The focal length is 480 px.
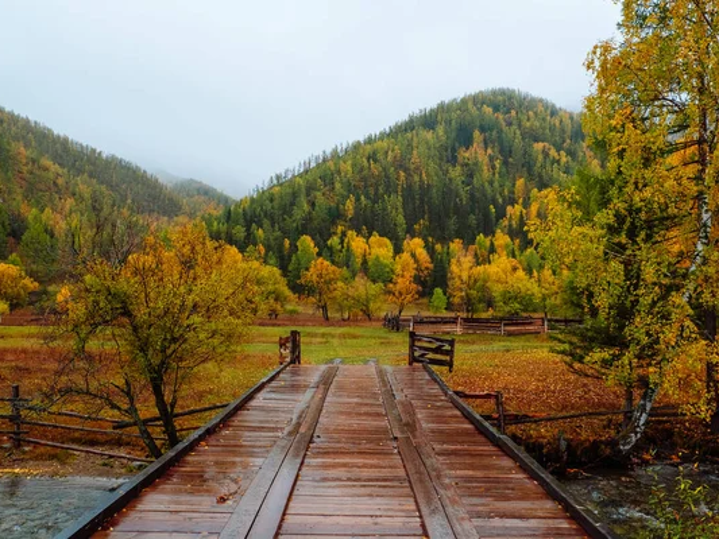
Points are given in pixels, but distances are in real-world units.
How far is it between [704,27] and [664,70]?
1397 mm

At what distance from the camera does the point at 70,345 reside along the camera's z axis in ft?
46.9

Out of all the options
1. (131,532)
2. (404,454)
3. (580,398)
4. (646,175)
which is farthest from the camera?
(580,398)

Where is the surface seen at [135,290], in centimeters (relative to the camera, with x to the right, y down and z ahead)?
(-631, 59, 1350)

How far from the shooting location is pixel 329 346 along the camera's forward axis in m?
44.3

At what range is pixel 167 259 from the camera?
59.3 feet

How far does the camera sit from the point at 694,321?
13.5m

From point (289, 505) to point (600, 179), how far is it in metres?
18.0

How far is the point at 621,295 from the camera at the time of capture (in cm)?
1424

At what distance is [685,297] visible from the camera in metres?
12.4

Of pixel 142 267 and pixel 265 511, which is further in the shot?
pixel 142 267

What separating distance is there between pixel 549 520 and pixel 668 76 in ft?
41.1

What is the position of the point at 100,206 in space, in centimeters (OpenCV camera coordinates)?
(-769, -186, 1424)

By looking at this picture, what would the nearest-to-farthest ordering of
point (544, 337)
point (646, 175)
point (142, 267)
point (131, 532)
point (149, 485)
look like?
1. point (131, 532)
2. point (149, 485)
3. point (646, 175)
4. point (142, 267)
5. point (544, 337)

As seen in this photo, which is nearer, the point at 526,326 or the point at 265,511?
the point at 265,511

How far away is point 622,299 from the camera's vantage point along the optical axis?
13739 millimetres

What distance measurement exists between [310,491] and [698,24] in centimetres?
1470

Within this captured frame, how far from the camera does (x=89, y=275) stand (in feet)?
42.8

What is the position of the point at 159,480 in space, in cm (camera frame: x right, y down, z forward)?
(-282, 299, 677)

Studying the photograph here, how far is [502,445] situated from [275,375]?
359 inches

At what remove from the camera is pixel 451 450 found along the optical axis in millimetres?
8377

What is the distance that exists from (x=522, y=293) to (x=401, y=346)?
32784mm

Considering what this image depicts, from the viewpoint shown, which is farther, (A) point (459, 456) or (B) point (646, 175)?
(B) point (646, 175)
